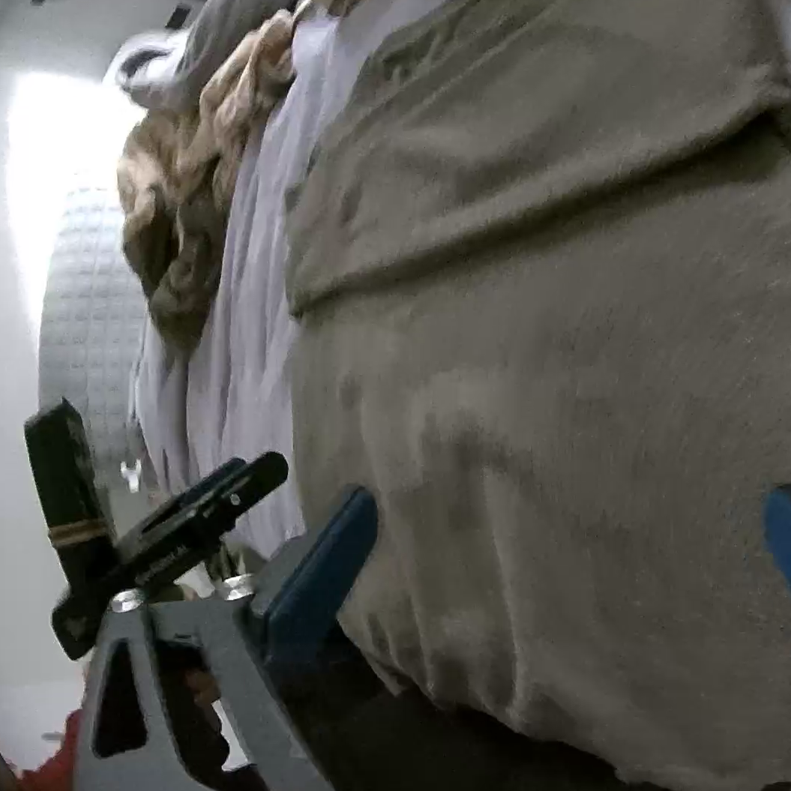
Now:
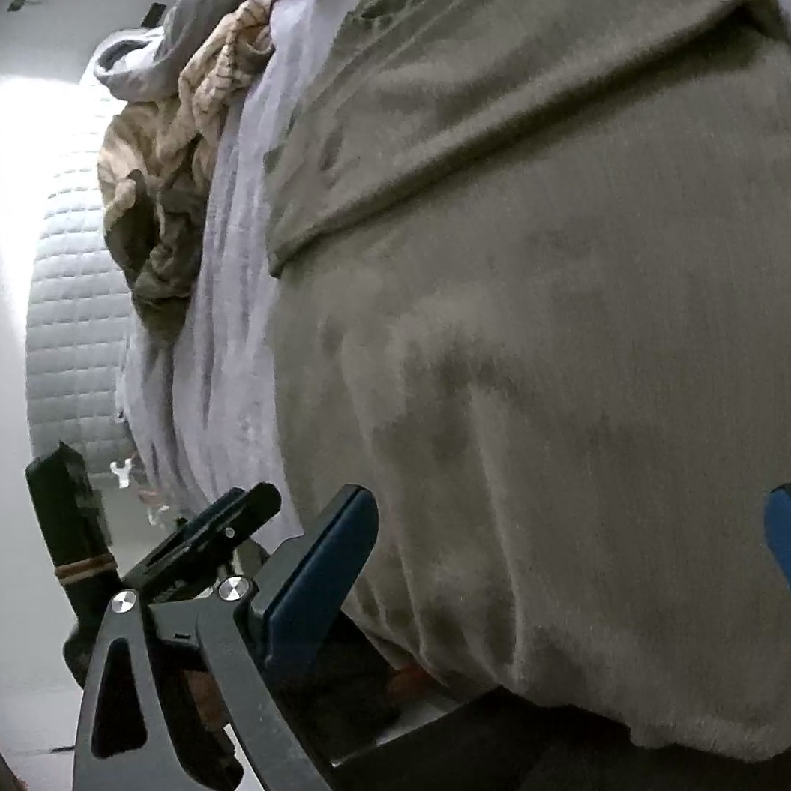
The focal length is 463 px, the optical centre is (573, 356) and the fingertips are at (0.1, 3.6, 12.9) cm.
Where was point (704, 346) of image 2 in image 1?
[699, 464]
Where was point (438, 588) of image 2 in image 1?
[447, 637]
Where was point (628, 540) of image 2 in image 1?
[621, 620]
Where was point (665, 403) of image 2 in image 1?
[660, 511]
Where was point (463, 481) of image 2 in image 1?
[474, 551]
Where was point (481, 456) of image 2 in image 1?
[492, 532]
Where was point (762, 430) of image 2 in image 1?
[745, 543]
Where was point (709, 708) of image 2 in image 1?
[687, 758]
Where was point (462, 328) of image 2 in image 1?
[476, 411]
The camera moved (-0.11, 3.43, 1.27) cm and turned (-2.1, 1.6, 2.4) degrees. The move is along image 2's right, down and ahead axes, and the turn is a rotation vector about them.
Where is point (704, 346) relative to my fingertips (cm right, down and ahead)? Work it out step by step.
In image 1: (699, 464)
Lens distortion: small
With the camera's turn undone = (699, 464) rotated by (2.1, -1.6, -2.4) degrees = (688, 441)
Parallax in y = 441 - 346 = 95 px
Pixels from centre = 441 - 356 = 85 px
Depth = (focal length * move down - pixels from centre * move ahead) / parallax = (463 * 3.43 - 85 * 1.27) / 95 = (1588.09 - 107.95) / 95 = 1480.14 / 95 = 15.6 cm
Right of the camera = (x - centre x) * depth / focal length = (704 - 573) * 15.6 / 463 = 4.4 cm
Down from the camera = (y - centre y) * depth / focal length = (346 - 356) * 15.6 / 463 = -0.3 cm
From the fingertips = (right, down, depth) - fingertips = (4.4, -0.3, 15.6) - (0.1, 3.6, 12.9) = (4.3, -3.9, 2.7) cm
Between the fingers? no
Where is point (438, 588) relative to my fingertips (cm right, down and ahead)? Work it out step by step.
In image 1: (447, 637)
Lens distortion: too large to triangulate
Estimated depth: about 21.9 cm
Right of the camera: about -7.3 cm
Down from the camera: about 12.5 cm
From the fingertips = (right, down, depth) - fingertips = (-7.3, 12.5, 21.9) - (0.1, 3.6, 12.9) = (-7.4, 8.9, 9.0) cm
Between the fingers? no
